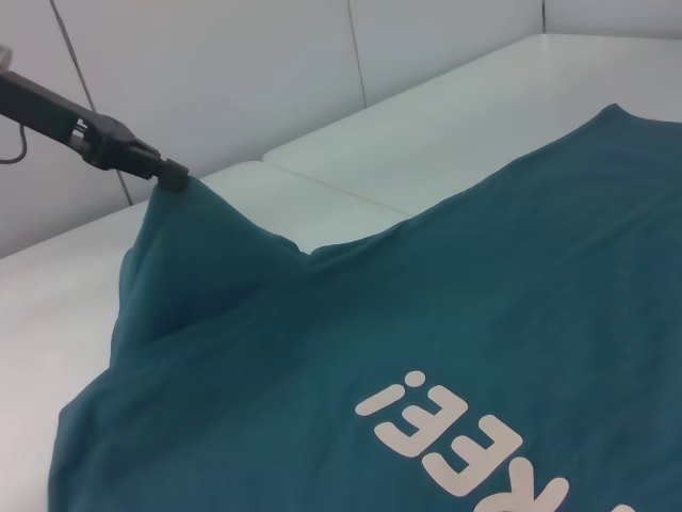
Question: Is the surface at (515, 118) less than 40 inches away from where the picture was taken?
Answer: yes

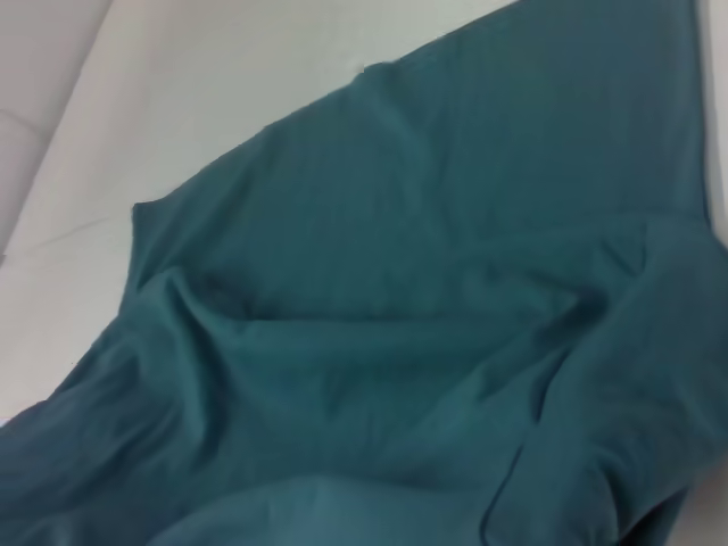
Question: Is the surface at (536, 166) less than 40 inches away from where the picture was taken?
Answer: yes

